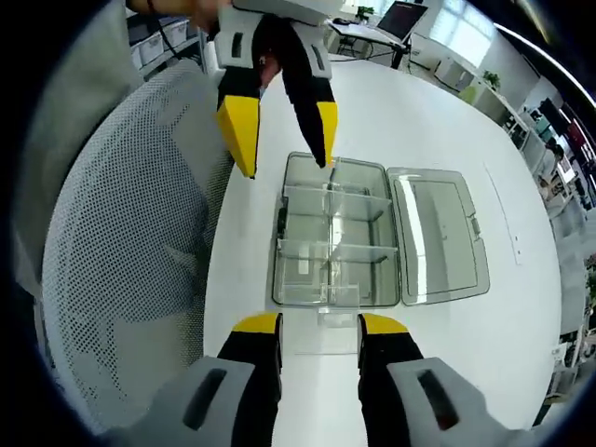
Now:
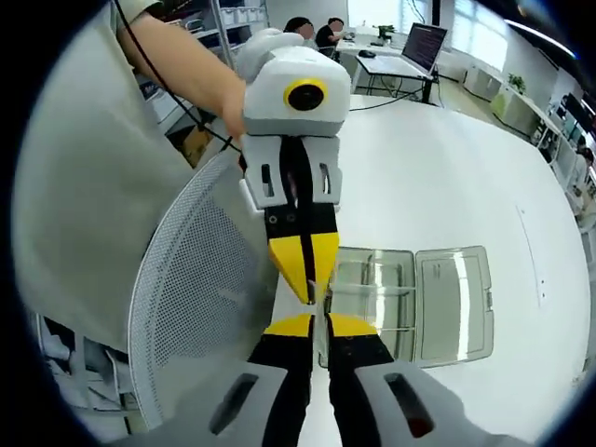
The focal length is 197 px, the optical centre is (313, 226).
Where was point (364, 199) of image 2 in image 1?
hidden
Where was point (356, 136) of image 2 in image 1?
hidden
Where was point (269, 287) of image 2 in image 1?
[213, 215]
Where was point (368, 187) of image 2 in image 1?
hidden
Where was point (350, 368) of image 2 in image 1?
on the gripper
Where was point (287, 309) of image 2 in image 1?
[232, 236]
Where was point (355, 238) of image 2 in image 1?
hidden
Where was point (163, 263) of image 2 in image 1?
[94, 166]
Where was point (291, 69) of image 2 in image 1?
out of view
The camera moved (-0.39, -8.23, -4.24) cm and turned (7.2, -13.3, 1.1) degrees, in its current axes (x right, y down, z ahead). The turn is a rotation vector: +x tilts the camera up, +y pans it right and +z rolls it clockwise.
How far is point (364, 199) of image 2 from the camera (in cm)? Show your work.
Same point in image 1: hidden, so can't triangulate
Estimated depth ≈ 35.9 cm
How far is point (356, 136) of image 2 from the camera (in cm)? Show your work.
Same point in image 1: hidden, so can't triangulate
Estimated depth ≈ 46.1 cm
